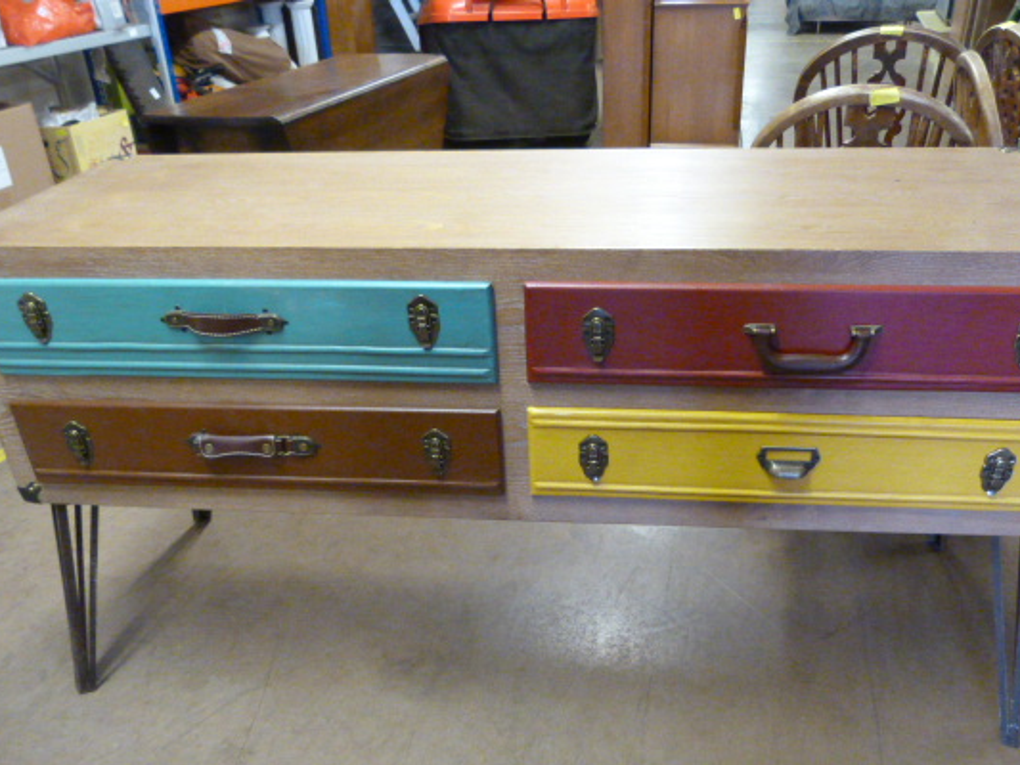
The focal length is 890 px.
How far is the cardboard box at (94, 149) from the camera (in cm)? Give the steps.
Edge pixels: (46, 154), (132, 127)
Physical span ≈ 30.5 cm
Span in pixels = sqrt((132 - 46)^2 + (154 - 127)^2) = 90 px
Depth = focal length * physical span / span in pixels = 890 * 30.5 / 90 = 301.6 cm
